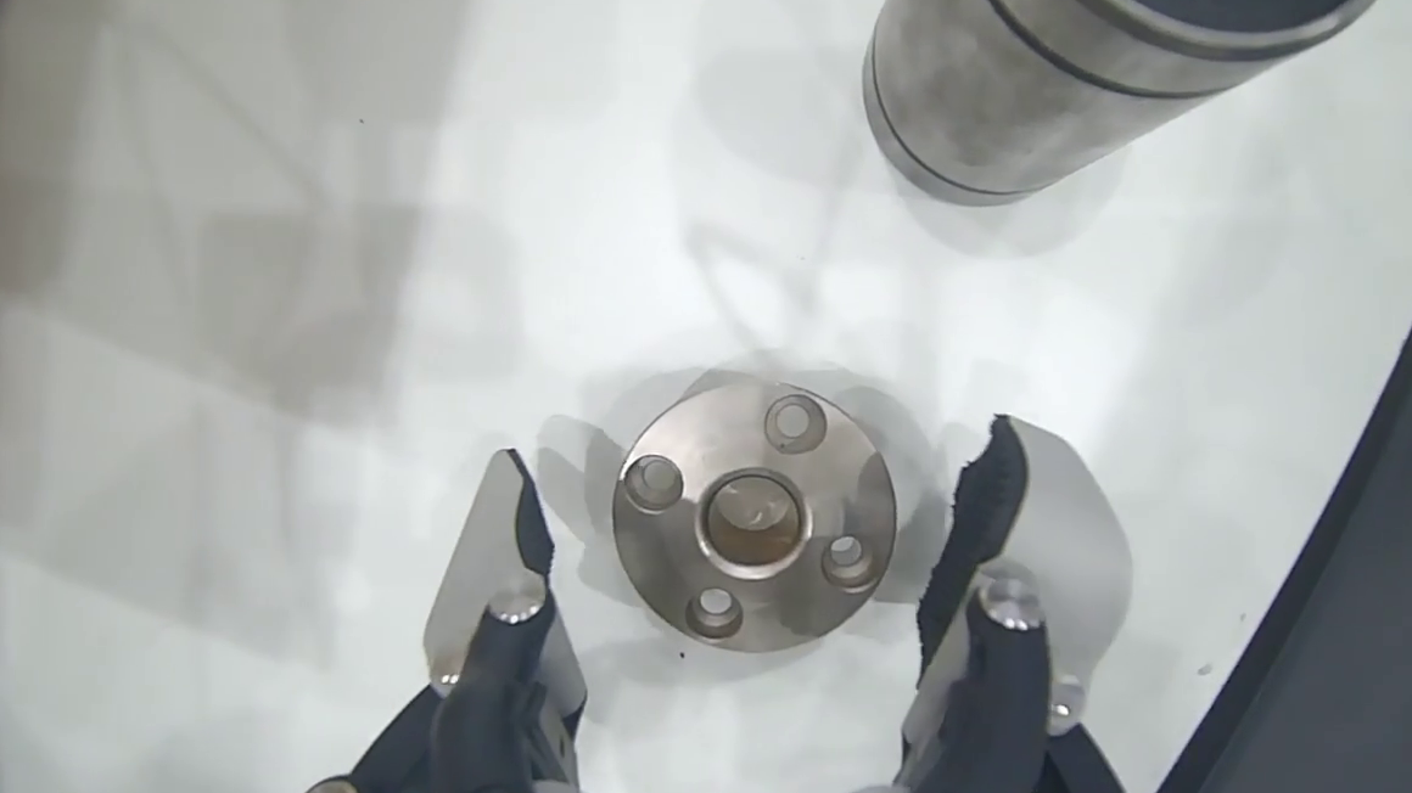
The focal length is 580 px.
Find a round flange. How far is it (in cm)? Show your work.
Pixel: (751, 526)
Edge pixels: (657, 419), (851, 613)
Span in the image = sqrt((851 - 657)^2 + (613 - 419)^2) = 274 px
Physical span: about 5.2 cm
Depth = focal length * physical span / span in the image = 580 * 5.2 / 274 = 11.0 cm
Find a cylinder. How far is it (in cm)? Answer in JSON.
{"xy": [1054, 23], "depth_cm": 6.1}
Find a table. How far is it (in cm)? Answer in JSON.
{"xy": [283, 193], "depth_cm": 12.7}
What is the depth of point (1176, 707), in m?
0.141
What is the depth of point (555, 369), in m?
0.131
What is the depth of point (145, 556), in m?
0.145
